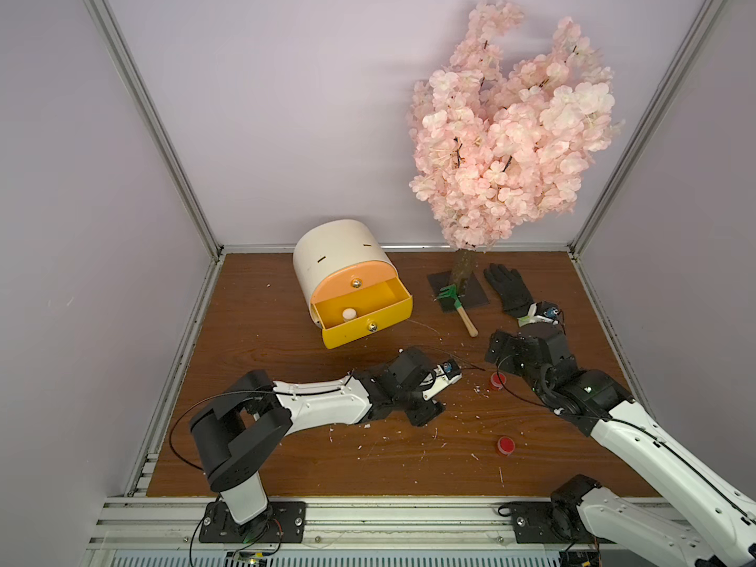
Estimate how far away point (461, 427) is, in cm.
86.9
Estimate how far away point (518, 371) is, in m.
0.678
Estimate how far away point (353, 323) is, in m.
0.846
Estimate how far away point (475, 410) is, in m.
0.896
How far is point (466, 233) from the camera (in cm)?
82.8
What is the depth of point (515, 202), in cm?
65.0
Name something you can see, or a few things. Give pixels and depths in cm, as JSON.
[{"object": "red paint can", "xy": [506, 444], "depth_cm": 81.4}, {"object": "black tree base plate", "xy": [472, 294], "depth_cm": 110.5}]
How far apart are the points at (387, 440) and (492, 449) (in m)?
0.230
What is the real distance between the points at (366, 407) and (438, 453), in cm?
32.6
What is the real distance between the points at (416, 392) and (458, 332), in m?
0.321
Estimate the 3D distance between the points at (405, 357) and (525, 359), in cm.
19.8
